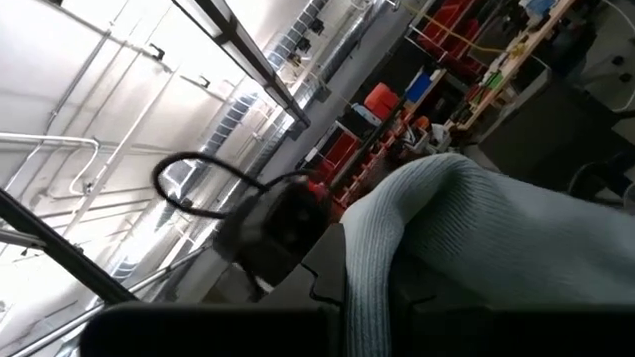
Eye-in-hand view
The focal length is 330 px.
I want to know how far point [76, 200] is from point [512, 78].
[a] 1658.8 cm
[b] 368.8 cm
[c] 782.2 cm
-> b
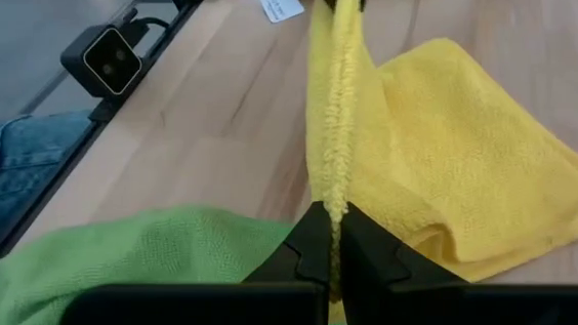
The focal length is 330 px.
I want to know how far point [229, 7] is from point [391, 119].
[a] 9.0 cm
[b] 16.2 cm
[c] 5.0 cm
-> b
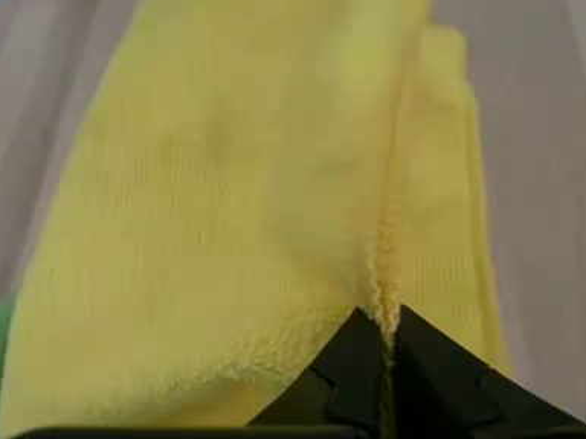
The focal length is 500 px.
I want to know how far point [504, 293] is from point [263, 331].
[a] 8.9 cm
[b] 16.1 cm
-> a
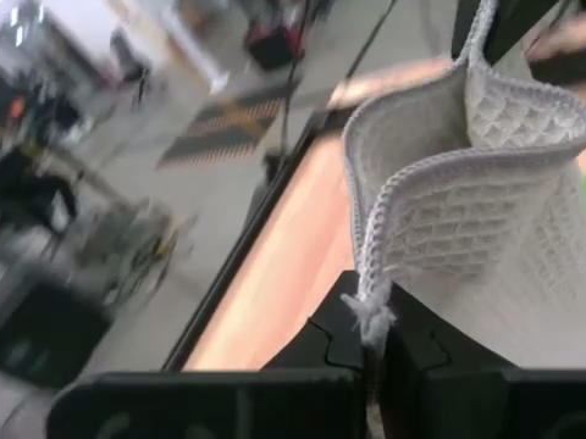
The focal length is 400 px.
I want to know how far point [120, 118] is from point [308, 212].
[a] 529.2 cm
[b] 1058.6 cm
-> a
